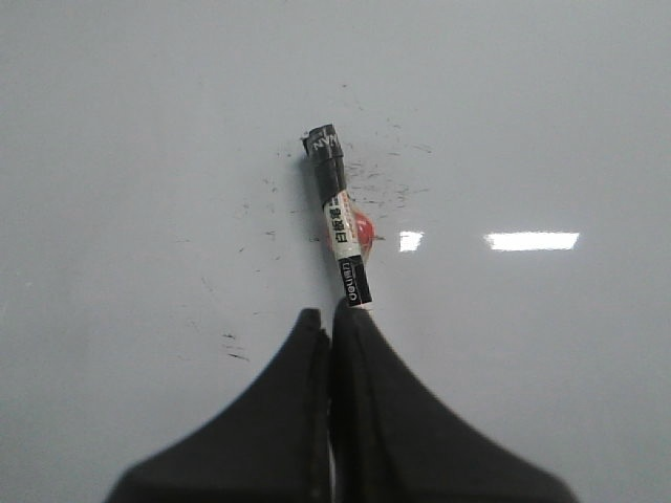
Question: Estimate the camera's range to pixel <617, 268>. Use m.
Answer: Its depth is about 0.312 metres.

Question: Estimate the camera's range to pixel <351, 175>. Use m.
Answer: Its depth is about 0.324 metres.

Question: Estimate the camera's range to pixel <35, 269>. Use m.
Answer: Its depth is about 0.327 metres.

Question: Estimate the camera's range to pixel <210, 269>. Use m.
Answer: Its depth is about 0.322 metres.

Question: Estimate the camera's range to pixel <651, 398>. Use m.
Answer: Its depth is about 0.304 metres.

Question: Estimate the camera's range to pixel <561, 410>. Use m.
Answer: Its depth is about 0.307 metres.

